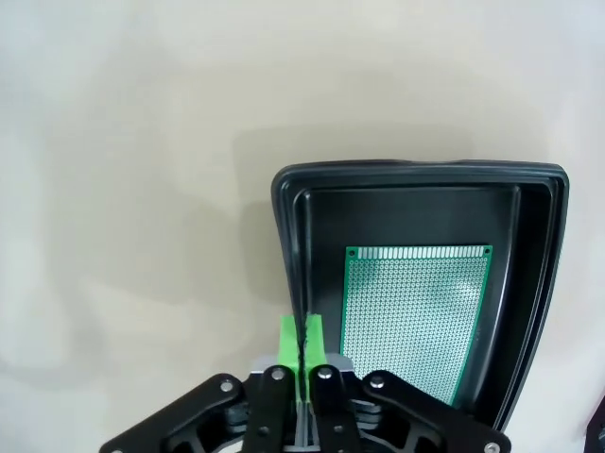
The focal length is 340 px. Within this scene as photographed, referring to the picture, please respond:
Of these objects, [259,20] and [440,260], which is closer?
[259,20]

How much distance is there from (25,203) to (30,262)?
0.04m

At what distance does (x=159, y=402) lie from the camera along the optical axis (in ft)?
0.62

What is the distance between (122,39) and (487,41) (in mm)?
180

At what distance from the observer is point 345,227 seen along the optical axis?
15.9 centimetres

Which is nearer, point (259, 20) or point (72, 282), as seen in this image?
point (259, 20)

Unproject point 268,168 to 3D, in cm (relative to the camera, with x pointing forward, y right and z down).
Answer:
(15.0, -1.5, -2.8)

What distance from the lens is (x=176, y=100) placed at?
5.49 inches

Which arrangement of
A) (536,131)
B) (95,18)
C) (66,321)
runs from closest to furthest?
(95,18), (536,131), (66,321)

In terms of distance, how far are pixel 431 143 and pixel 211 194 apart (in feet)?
0.35

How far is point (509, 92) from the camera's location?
14.3 centimetres

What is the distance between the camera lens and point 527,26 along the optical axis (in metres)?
0.13

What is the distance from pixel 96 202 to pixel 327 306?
13.0 centimetres

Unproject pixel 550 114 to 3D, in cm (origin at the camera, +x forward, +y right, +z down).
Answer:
(14.6, 13.9, -6.5)

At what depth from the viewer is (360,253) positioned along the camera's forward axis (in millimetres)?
163

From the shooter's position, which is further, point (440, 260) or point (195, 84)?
point (440, 260)

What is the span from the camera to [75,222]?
0.15m

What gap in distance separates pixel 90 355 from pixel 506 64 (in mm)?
294

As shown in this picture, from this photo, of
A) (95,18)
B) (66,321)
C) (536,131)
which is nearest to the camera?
(95,18)

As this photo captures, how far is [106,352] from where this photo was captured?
0.18 meters

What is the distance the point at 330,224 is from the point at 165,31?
0.396ft

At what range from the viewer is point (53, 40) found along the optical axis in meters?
0.12

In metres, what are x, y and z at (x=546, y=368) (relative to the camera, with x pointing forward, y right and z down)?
(0.198, 0.188, 0.106)
